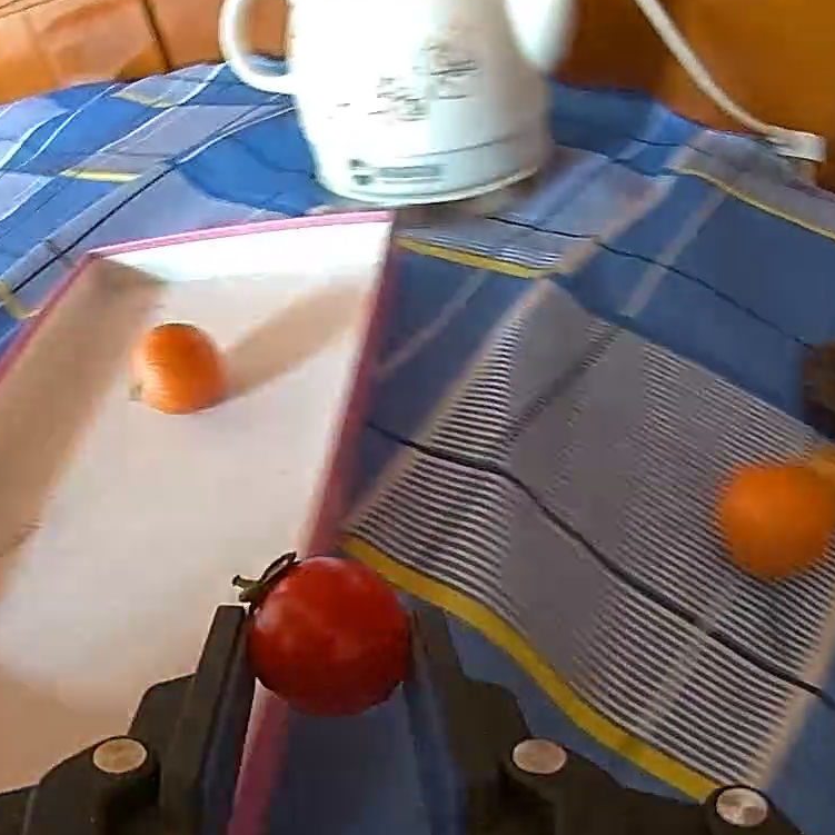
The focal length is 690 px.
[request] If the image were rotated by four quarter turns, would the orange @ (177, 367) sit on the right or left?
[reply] left
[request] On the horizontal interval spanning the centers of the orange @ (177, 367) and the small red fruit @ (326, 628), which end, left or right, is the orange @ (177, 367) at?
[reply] left
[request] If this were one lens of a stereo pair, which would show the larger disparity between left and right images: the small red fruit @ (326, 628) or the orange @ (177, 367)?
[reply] the small red fruit
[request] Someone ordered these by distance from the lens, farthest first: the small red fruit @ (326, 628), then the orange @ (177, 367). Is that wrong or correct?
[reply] wrong
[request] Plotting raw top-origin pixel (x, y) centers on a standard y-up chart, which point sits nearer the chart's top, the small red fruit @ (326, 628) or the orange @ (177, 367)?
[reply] the small red fruit
